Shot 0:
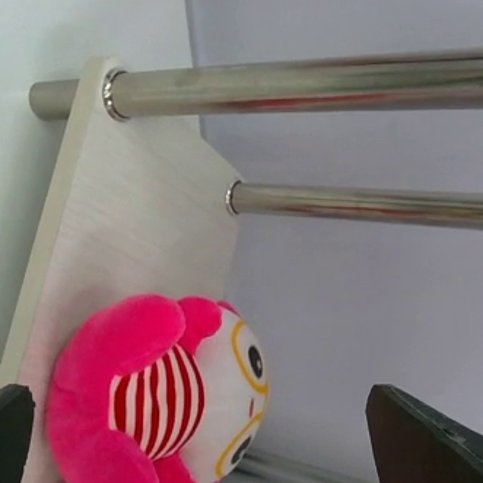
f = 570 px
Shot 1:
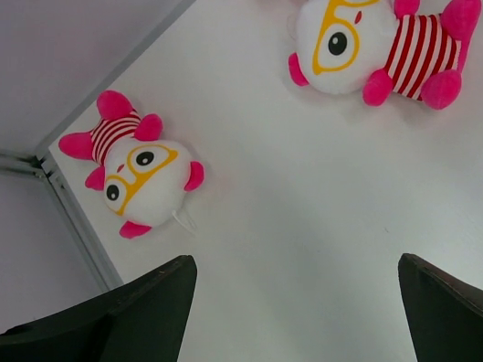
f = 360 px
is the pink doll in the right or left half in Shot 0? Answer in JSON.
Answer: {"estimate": "left"}
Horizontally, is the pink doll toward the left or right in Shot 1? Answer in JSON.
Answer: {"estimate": "right"}
